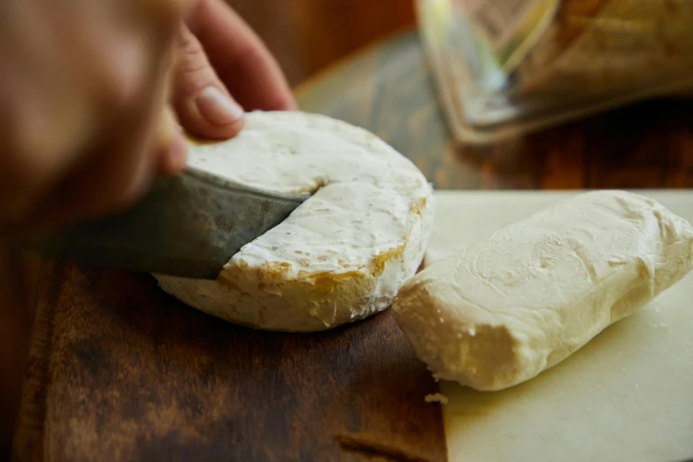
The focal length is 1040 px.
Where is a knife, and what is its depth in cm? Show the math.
Position in the image: (175, 227)
Edges: (26, 246), (308, 196)
Apparent span = sqrt((308 - 26)**2 + (246 - 196)**2) = 286 px
Real span ~ 10.0 cm
Distance from the camera = focal length * real span / apparent span = 1040 * 10.0 / 286 = 36.4 cm
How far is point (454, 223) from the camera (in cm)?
46.9
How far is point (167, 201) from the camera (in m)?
0.354
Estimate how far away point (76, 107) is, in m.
0.263
